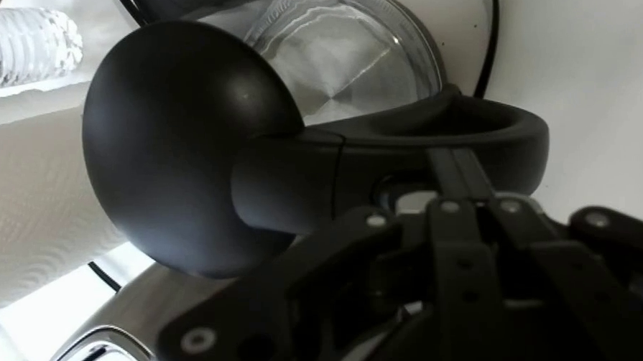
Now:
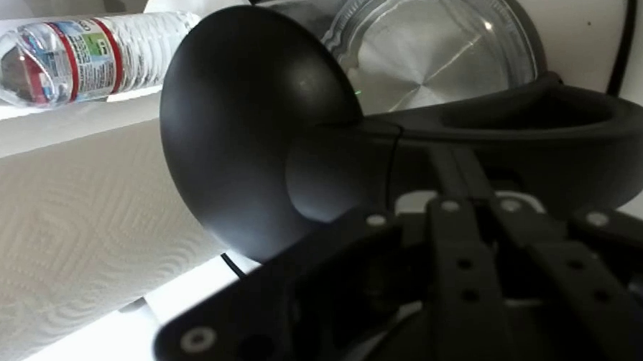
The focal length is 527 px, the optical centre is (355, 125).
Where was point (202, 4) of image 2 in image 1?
[69, 2]
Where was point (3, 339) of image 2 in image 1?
out of view
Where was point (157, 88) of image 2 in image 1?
[18, 89]
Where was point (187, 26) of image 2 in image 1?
[54, 24]
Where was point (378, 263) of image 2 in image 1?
on the gripper
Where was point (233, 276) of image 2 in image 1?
[106, 286]
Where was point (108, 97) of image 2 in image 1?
out of view
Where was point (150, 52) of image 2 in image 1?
[10, 50]
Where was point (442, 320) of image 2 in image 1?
on the gripper
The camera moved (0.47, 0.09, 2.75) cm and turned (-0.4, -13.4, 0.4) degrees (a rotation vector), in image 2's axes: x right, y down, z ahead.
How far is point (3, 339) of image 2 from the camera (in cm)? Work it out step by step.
Match in image 1: out of view, so can't triangulate
Depth ≈ 29.9 cm
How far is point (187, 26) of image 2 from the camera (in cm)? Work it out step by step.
Match in image 1: (54, 24)
Lens distortion: small
Without the rotation = (54, 24) rotated by (0.4, 13.4, -0.4) degrees = (200, 31)
Parallax in x = 200 - 187 = 13 px
Pixels from centre = 200 - 355 = -155 px
Depth = (focal length * move right - pixels from centre * move ahead) / parallax = (527 * 0.47 - (-155) * 2.75) / 13 = (247.69 - (-426.25)) / 13 = 673.94 / 13 = 51.8 cm
